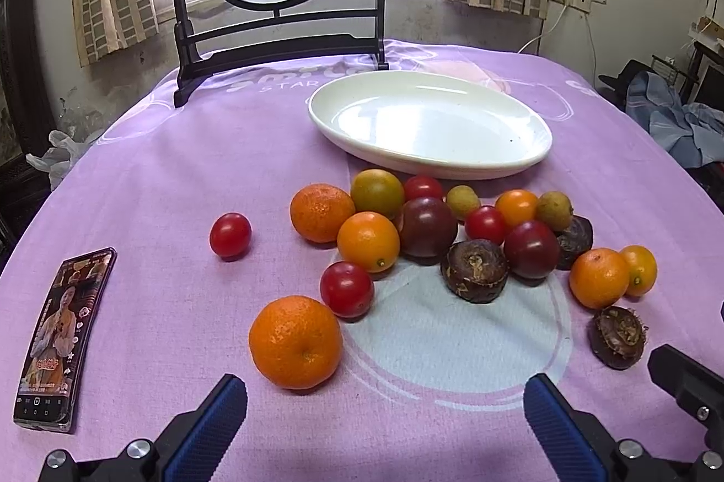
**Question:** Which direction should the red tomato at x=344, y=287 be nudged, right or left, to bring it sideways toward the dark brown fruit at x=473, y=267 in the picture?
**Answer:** Right

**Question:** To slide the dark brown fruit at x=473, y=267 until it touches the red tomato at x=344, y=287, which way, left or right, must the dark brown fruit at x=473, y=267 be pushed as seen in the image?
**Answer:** Left

